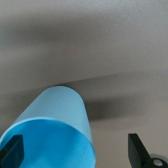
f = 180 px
<question>is the gripper right of the cup located at column 50, row 145
Write 1 for yes and 0 for no.</question>
<answer>1</answer>
<question>Tell me the along-axis distance from the gripper's tips to the cup located at column 50, row 145. Tell me briefly.</question>
<answer>2.1cm or so.</answer>
<question>how much up/down does the arm need to go, in the end effector's frame, to face the cup located at column 50, row 145 straight on
Tell me briefly.</question>
<answer>Approximately 2.0cm down.</answer>
